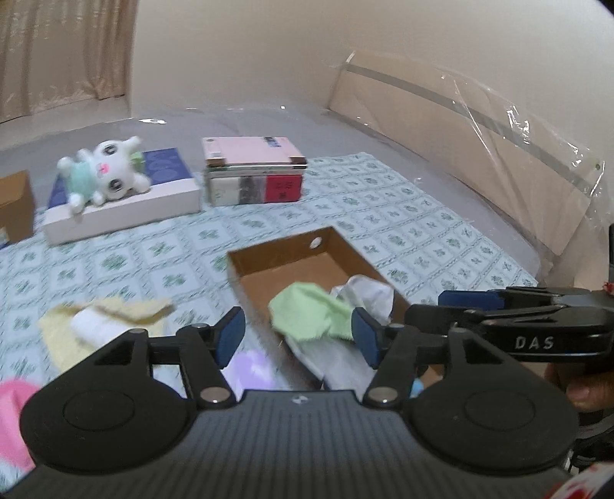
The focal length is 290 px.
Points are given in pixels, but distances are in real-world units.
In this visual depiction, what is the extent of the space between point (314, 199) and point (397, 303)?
1.268 feet

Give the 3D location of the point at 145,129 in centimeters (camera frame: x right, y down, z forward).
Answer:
(-60.7, -44.7, 95.3)

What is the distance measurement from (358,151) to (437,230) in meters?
0.53

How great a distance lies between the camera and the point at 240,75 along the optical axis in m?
1.27

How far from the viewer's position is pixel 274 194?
68.2 cm

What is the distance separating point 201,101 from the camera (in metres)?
1.24

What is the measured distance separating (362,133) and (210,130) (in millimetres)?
781

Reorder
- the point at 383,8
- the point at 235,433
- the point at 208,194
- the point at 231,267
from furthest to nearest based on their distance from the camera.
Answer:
the point at 383,8, the point at 208,194, the point at 231,267, the point at 235,433

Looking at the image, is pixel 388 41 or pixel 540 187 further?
pixel 388 41

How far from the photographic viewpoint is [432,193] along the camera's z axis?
96.9 cm

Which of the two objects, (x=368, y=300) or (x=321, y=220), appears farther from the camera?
(x=321, y=220)

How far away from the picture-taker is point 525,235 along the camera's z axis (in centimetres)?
92.4

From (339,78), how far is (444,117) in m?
0.77

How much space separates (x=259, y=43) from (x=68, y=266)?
1354mm

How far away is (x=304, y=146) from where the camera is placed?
3.428ft

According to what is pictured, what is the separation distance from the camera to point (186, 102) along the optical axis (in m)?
1.20

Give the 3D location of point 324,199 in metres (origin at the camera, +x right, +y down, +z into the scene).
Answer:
(0.068, -0.116, 0.753)

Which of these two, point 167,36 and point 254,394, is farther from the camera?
point 167,36

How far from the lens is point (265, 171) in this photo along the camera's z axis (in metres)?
0.64

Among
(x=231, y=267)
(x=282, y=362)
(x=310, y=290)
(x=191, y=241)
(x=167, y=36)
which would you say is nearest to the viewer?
(x=282, y=362)

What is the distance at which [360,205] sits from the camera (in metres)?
0.76

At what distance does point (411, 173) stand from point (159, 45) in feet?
4.10

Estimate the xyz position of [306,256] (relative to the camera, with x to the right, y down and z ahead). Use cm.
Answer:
(1.3, 2.6, 54.7)
